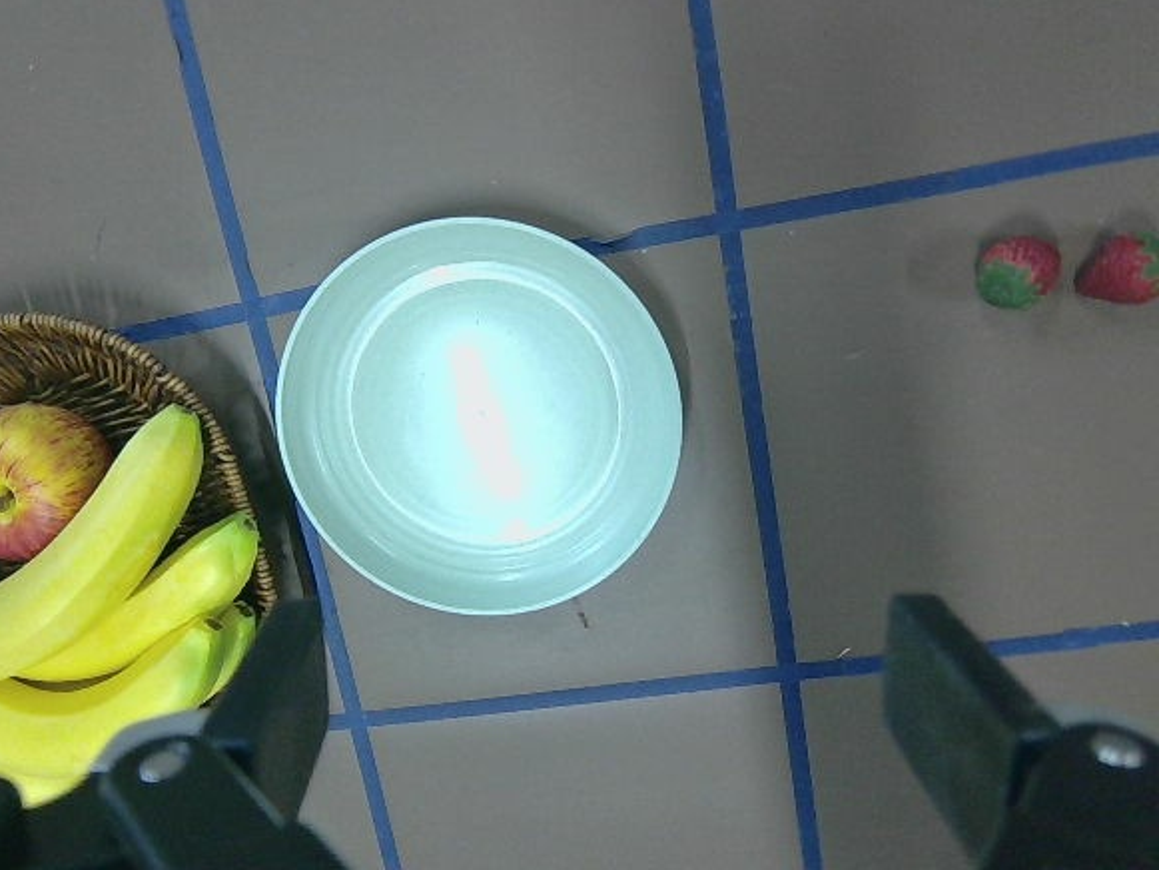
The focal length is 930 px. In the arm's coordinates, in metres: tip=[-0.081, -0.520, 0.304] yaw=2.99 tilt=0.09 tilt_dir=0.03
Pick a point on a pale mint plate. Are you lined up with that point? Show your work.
Pale mint plate: pixel (477, 396)
Spot straight below the gripper: (628, 335)
Offset right in the image ≈ -0.074 m
Offset up in the image ≈ -0.032 m
Image right, in the arm's axes = (cos(yaw), sin(yaw)) = (cos(2.99), sin(2.99)) = (-0.989, 0.151)
Image up, in the arm's axes = (-sin(yaw), cos(yaw)) = (-0.151, -0.989)
Move = offset right · image right + offset up · image up = -0.074 · (-0.989, 0.151) + (-0.032) · (-0.151, -0.989) = (0.078, 0.020) m
Target = tip + move = (-0.081, -0.520) + (0.078, 0.020) = (-0.003, -0.500) m
Length of the move = √(0.078² + 0.020²) = 0.081 m
Lined up (within 0.02 m)? 0.081 ≥ 0.02, so no
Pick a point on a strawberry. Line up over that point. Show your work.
Strawberry: pixel (1020, 270)
Spot straight below the gripper: (628, 335)
Offset right in the image ≈ 0.167 m
Offset up in the image ≈ 0.030 m
Image right, in the arm's axes = (cos(yaw), sin(yaw)) = (cos(2.99), sin(2.99)) = (-0.989, 0.151)
Image up, in the arm's axes = (-sin(yaw), cos(yaw)) = (-0.151, -0.989)
Move = offset right · image right + offset up · image up = 0.167 · (-0.989, 0.151) + 0.030 · (-0.151, -0.989) = (-0.170, -0.004) m
Target = tip + move = (-0.081, -0.520) + (-0.170, -0.004) = (-0.251, -0.524) m
Length of the move = √((-0.170)² + (-0.004)²) = 0.170 m
Lined up to begin with (within 0.02 m)? 0.170 ≥ 0.02, so no
